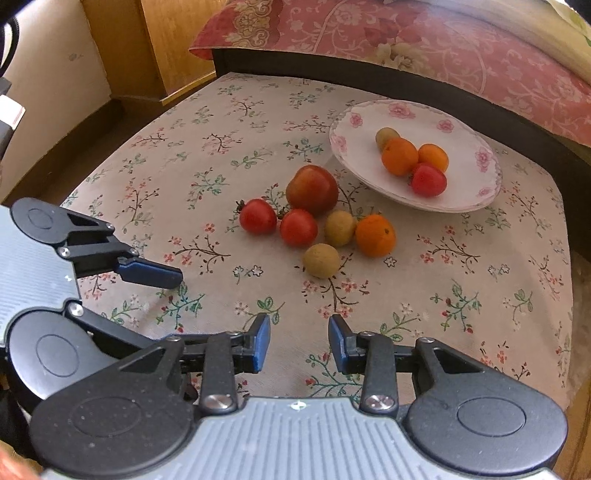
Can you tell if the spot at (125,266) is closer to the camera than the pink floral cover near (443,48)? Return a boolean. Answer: true
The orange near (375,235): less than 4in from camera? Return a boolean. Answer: false
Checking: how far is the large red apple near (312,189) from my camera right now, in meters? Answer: 0.215m
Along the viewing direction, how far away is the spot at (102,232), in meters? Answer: 0.151m
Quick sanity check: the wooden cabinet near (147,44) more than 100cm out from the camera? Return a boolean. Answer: false
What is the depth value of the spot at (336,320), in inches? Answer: 5.1in
